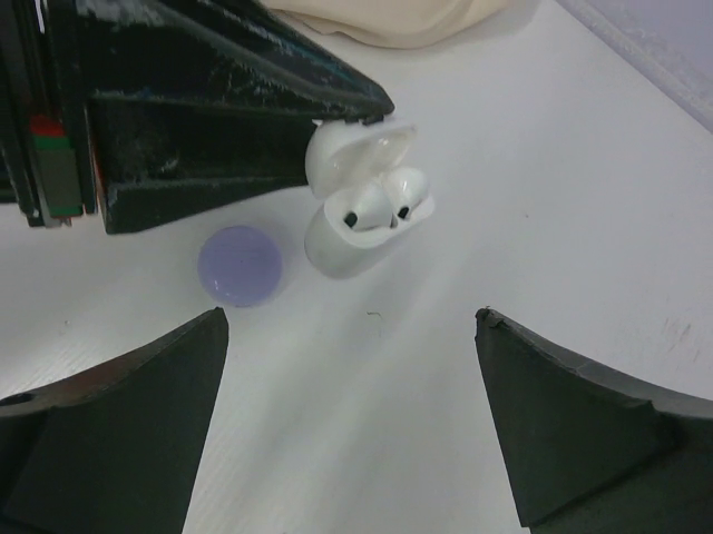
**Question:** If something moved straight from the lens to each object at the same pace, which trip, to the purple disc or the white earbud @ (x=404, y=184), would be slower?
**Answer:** the purple disc

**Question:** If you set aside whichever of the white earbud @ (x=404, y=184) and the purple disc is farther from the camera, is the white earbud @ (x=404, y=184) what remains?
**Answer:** yes

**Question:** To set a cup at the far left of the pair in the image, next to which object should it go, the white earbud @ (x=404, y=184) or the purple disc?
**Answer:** the purple disc

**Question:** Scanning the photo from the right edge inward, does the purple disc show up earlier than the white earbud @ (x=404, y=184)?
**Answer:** no

